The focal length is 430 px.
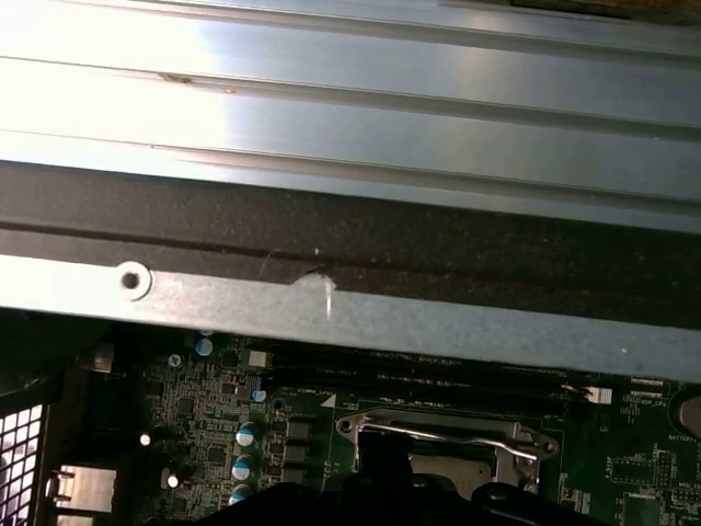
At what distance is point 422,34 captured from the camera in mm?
232

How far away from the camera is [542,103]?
0.233 m

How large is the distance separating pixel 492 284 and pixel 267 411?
16.9 centimetres

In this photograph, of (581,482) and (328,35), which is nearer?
(581,482)

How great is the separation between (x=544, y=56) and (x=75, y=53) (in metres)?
0.254

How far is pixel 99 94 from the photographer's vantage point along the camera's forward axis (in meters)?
0.234

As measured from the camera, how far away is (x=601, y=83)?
232 millimetres

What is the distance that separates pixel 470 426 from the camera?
19.8cm

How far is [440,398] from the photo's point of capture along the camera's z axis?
200mm

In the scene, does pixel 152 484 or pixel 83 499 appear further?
pixel 152 484

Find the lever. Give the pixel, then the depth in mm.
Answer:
(482, 442), 195 mm

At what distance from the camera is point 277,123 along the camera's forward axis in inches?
9.29

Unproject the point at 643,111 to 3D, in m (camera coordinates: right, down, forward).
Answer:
(0.159, -0.086, 0.232)

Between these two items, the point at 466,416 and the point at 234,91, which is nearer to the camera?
the point at 466,416

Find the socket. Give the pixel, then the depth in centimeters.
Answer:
[439,444], 19.5 centimeters

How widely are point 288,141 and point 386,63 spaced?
6.8 centimetres

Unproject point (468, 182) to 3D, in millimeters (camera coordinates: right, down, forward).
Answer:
(65, -47, 238)

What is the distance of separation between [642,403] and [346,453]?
0.141 meters

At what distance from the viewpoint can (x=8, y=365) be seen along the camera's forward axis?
120 mm
